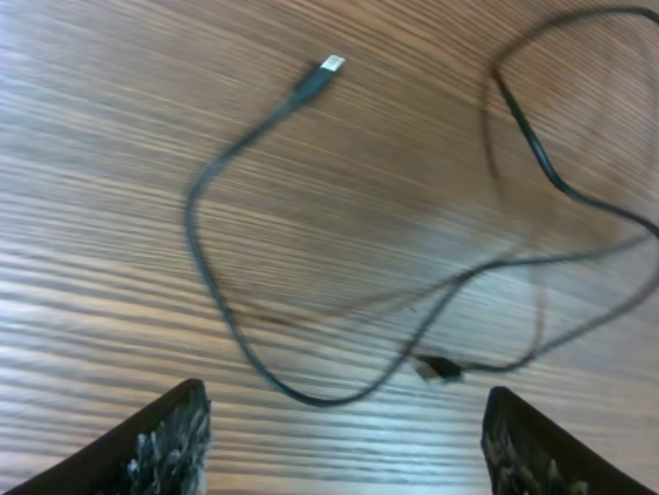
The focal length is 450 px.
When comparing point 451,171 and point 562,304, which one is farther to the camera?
point 562,304

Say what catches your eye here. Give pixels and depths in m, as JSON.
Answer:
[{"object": "silvery plug", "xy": [331, 66], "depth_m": 0.190}]

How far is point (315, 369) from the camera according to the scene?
22.7cm

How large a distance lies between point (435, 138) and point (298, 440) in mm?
171

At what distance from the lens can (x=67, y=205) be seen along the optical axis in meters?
0.173

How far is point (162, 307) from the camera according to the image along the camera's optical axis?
0.194 m

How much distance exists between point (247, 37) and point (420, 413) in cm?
21.5

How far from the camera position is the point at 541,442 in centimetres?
6.9

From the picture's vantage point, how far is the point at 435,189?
22.2 centimetres

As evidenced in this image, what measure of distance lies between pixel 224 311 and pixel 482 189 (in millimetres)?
144

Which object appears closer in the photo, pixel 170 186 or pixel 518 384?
pixel 170 186

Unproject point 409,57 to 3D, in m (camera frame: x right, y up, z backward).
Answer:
(0.037, 0.086, -0.200)

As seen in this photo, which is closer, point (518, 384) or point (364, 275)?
point (364, 275)

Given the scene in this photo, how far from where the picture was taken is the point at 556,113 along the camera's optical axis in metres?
0.234

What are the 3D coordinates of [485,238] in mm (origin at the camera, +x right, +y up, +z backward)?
(86, 5, -240)

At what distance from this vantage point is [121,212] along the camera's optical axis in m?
0.179

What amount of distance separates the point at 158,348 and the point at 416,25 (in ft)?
0.601

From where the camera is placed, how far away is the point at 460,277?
0.792ft
